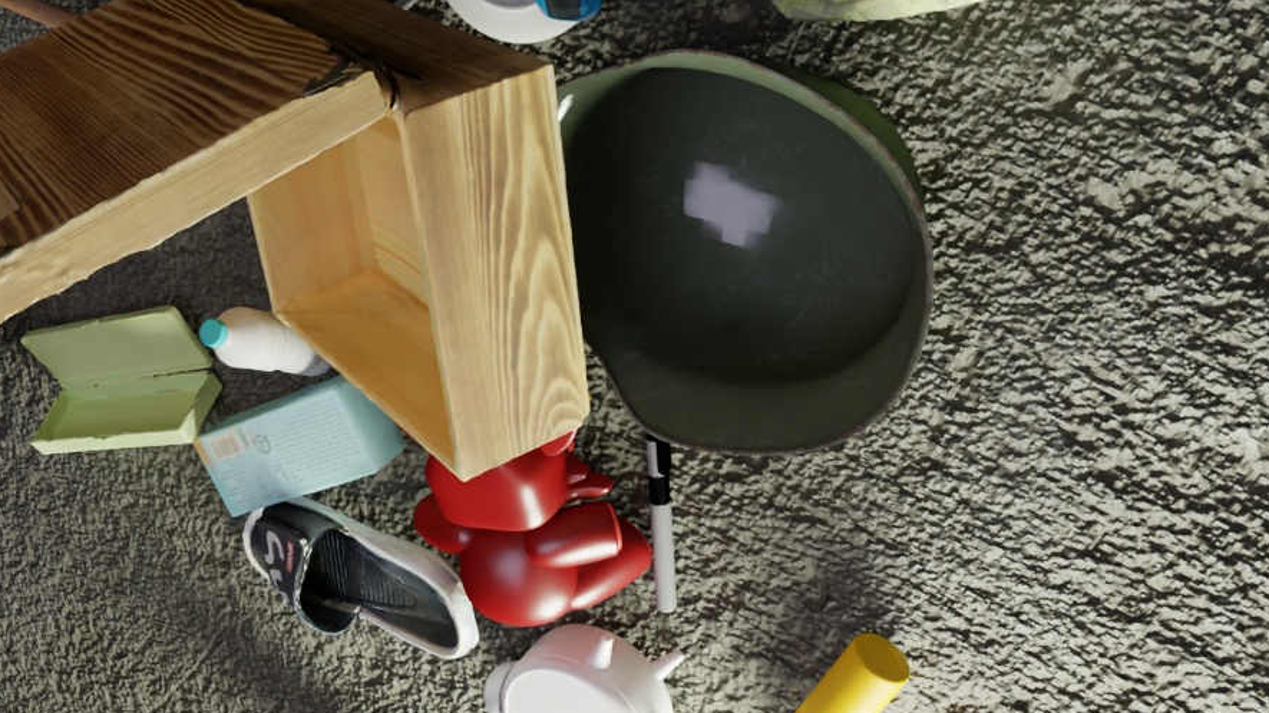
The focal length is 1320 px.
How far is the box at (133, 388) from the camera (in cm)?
112.1
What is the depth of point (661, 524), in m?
0.939
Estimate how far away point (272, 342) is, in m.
0.958
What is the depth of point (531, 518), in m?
0.864
